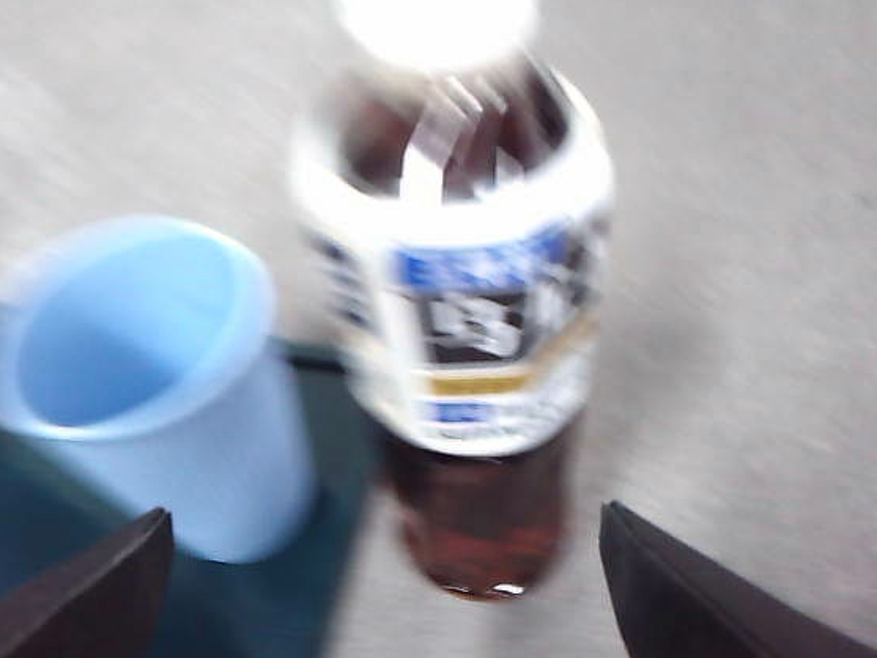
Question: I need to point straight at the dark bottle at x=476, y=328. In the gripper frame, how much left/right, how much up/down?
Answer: Move 0.7 in to the right and 1.0 in up.

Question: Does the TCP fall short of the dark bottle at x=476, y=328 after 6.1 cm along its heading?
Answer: no

